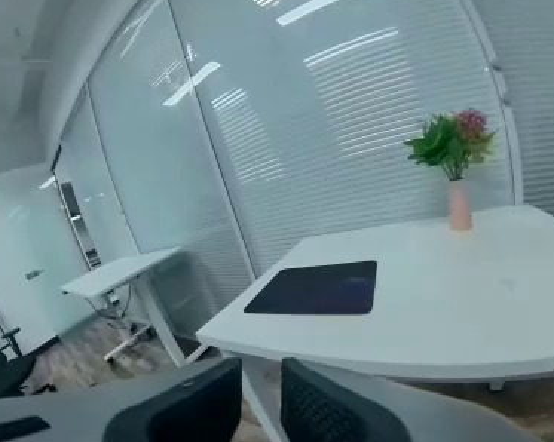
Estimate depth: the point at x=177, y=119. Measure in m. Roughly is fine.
The camera is 1.12 m from the point at x=177, y=119.

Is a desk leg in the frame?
Yes.

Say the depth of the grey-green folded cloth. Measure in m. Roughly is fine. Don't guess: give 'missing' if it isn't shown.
missing

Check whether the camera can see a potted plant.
Yes.

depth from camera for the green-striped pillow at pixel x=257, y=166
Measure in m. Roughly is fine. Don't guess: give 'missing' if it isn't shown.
missing

